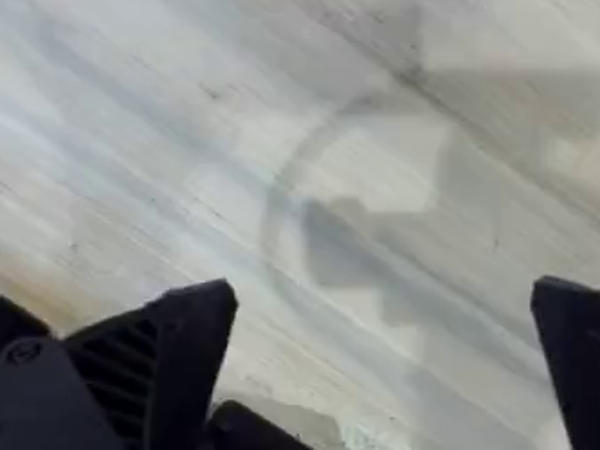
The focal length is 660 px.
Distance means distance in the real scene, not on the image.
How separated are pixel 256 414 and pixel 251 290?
0.301ft

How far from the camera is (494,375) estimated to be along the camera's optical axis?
43.8 centimetres

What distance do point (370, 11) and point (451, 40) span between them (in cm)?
5.2

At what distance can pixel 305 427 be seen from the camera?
0.465m

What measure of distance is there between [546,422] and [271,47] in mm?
312

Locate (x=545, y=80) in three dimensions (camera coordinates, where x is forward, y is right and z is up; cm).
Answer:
(39.2, 15.0, 8.9)

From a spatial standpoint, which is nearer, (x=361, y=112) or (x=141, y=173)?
(x=361, y=112)

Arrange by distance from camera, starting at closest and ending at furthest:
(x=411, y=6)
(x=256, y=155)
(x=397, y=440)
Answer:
(x=411, y=6) < (x=256, y=155) < (x=397, y=440)

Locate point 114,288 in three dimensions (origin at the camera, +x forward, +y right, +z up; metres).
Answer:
(0.459, -0.123, -0.043)

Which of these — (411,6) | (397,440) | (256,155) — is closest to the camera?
(411,6)

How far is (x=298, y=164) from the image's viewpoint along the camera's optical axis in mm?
424

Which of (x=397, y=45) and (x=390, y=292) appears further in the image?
(x=390, y=292)

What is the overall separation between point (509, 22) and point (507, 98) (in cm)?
4.4

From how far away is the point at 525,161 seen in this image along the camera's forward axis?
40.4cm

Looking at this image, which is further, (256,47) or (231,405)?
(231,405)

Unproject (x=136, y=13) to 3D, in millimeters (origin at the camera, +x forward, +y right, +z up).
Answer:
(417, -97, 127)

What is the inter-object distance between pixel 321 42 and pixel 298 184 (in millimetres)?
89

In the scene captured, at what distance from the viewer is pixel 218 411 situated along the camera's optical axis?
46.4 centimetres

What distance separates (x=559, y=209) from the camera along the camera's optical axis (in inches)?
16.04

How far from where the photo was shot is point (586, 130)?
1.294ft

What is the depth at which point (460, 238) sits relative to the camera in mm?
420

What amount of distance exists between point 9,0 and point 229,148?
15.5 centimetres

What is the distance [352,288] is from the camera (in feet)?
1.436
